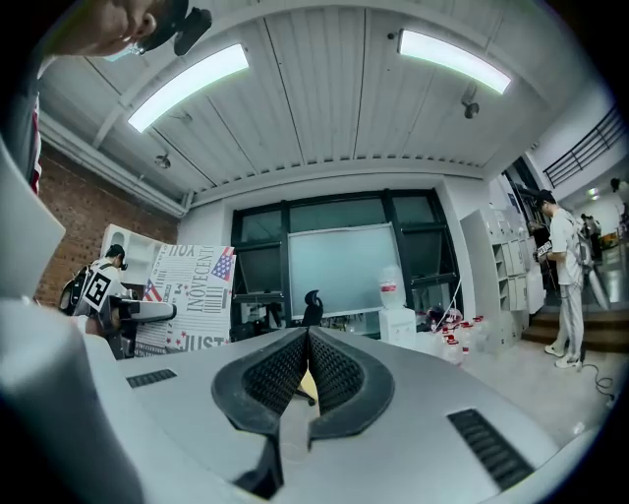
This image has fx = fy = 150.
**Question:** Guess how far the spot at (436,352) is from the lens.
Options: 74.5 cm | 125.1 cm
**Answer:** 125.1 cm

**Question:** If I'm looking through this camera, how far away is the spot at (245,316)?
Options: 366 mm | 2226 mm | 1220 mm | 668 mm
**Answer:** 2226 mm

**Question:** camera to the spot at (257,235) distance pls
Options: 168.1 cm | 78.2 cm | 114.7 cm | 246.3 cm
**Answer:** 246.3 cm

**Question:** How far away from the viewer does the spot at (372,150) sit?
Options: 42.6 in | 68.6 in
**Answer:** 68.6 in

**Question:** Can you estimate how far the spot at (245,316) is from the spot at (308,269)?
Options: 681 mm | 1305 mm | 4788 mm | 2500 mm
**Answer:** 1305 mm

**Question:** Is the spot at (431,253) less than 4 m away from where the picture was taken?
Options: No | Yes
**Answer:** Yes

